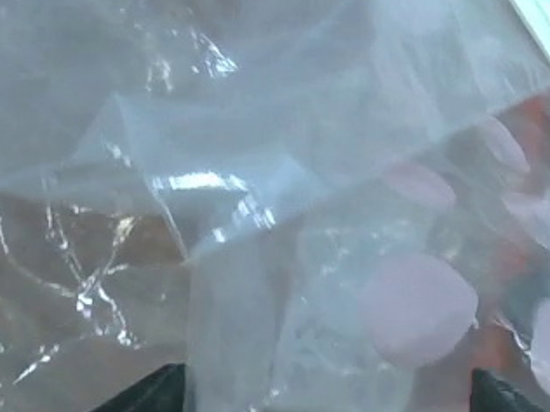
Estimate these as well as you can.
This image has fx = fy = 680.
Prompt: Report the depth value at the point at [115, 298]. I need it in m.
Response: 0.235 meters

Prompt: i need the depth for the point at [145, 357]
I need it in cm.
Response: 23.1 centimeters

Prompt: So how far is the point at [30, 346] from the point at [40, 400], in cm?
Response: 1.8 centimeters

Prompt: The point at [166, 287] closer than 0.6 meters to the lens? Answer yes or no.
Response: yes

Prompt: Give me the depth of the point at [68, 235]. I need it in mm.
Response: 237 millimeters

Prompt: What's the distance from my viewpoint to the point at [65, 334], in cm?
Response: 23.0 centimeters

